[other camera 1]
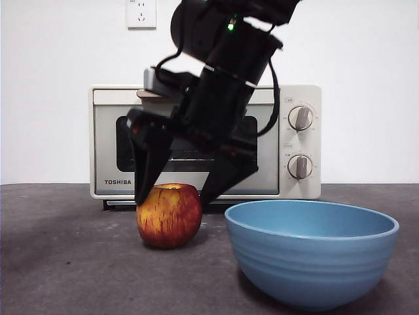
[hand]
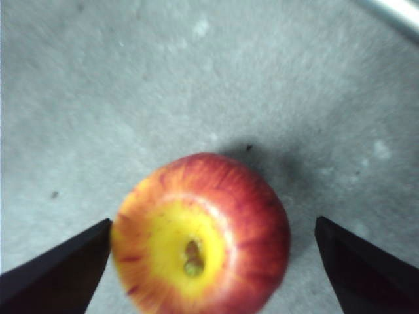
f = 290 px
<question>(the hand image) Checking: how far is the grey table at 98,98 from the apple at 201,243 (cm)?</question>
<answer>about 13 centimetres</answer>
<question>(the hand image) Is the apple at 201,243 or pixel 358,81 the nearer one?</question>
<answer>the apple at 201,243</answer>
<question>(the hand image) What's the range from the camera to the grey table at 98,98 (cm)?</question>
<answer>about 18 centimetres</answer>
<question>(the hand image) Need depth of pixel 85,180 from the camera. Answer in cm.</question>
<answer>about 18 centimetres</answer>
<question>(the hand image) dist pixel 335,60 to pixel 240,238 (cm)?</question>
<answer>about 12 centimetres</answer>
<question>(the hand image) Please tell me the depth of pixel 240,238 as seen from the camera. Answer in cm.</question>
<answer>about 10 centimetres</answer>
